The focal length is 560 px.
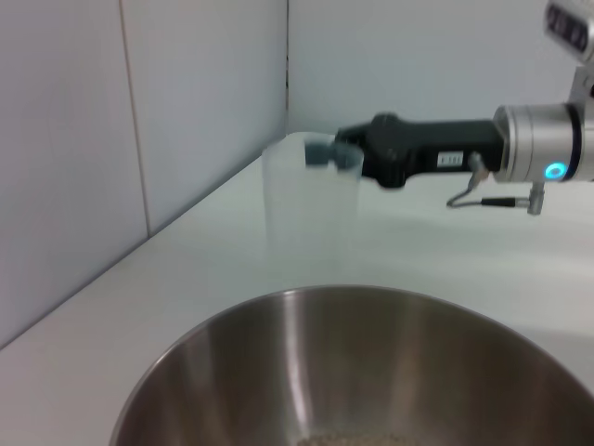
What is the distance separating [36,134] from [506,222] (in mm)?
466

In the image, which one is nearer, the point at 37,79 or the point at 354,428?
the point at 354,428

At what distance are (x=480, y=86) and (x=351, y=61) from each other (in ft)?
0.604

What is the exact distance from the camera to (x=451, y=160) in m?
0.429

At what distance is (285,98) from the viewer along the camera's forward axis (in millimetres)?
883

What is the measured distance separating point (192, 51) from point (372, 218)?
263 mm

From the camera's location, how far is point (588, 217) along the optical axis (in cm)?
62.4

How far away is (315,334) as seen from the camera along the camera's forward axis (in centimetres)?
35.5

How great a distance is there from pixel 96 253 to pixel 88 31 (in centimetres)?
19.1

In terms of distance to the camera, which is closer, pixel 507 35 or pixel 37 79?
pixel 37 79

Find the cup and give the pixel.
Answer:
[311, 203]

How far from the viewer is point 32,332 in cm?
44.9

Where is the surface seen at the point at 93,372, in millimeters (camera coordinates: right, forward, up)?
(-142, 410, -106)

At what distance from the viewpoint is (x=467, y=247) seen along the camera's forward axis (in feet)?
1.860

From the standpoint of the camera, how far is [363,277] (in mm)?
519

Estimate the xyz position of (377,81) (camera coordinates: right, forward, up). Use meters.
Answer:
(0.126, 0.823, 0.209)

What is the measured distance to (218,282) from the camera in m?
0.512

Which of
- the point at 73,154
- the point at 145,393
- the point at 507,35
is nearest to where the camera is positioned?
the point at 145,393
